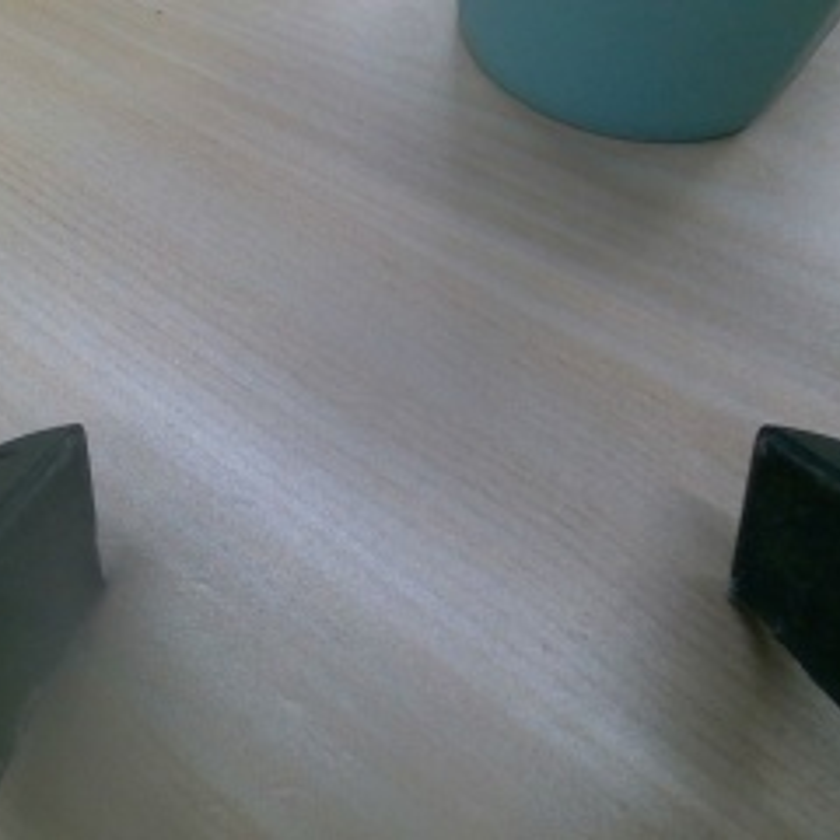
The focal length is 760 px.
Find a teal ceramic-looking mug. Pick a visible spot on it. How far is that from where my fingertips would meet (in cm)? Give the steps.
Where the fingertips would meet: at (408, 463), depth ≈ 11.2 cm
Teal ceramic-looking mug: at (642, 68), depth ≈ 12.5 cm
Ahead = object depth - fingertip depth = 12.5 - 11.2 = 1.3 cm
Right of the fingertips ≈ 4.0 cm
Down from the fingertips ≈ -6.5 cm
Total distance = √(ahead² + right² + down²) = √(1.3² + 4.0² + (-6.5)²) = 7.7 cm
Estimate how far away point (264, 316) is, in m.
0.121
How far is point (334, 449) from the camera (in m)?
0.110
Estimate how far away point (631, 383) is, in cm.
11.5
